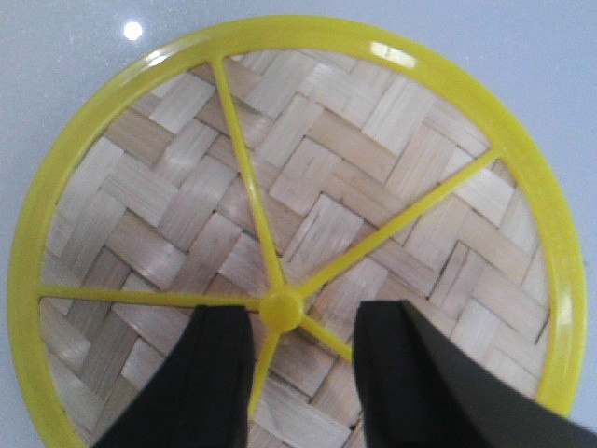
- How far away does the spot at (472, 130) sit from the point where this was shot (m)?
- 0.173m
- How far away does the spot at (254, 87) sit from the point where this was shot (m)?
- 0.173m
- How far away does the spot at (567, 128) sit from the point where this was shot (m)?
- 0.196m
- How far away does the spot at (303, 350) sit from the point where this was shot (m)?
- 0.154m
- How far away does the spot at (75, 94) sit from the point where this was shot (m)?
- 0.203m
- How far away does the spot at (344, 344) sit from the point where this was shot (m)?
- 0.154m
